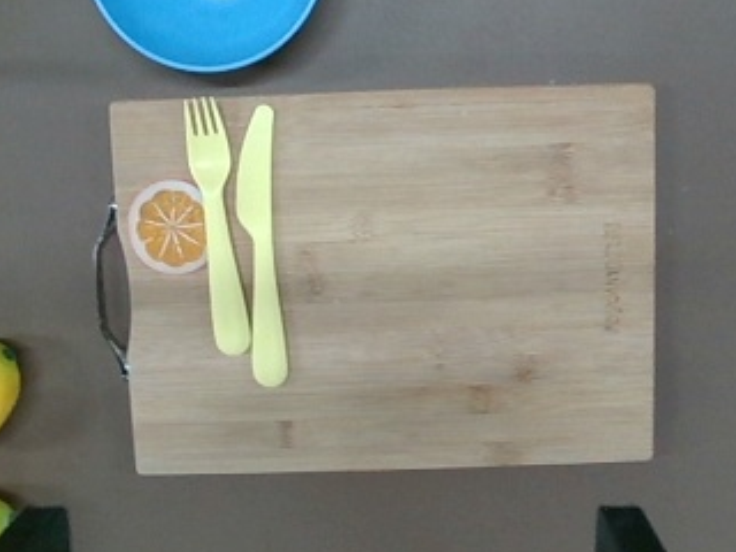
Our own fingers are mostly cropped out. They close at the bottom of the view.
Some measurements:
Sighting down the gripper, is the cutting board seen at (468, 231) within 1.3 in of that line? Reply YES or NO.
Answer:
NO.
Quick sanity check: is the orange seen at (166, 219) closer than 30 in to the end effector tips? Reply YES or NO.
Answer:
YES.
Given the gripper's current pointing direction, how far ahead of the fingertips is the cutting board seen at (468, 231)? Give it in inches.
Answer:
15.0 in.
